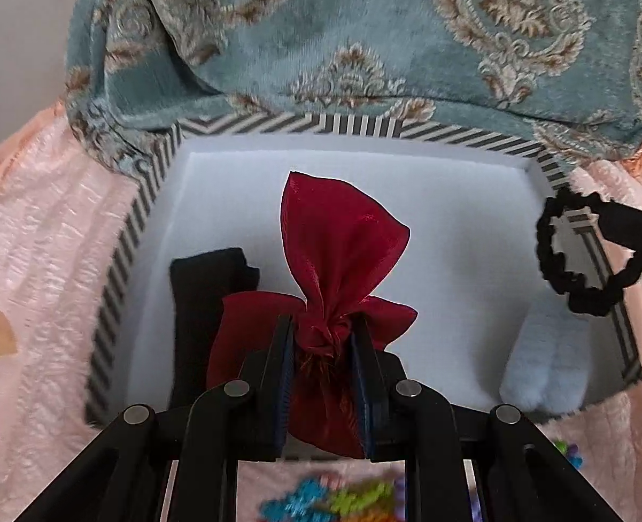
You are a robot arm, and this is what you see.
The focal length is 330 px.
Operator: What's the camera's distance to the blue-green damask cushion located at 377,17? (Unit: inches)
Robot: about 9.6 in
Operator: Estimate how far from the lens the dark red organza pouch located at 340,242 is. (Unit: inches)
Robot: about 4.4 in
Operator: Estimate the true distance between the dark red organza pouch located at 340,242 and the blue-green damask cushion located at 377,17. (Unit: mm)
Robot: about 260 mm
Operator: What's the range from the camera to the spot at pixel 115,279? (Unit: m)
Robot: about 0.163 m
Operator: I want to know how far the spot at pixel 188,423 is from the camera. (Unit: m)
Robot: about 0.065 m
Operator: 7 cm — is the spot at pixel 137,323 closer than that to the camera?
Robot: no
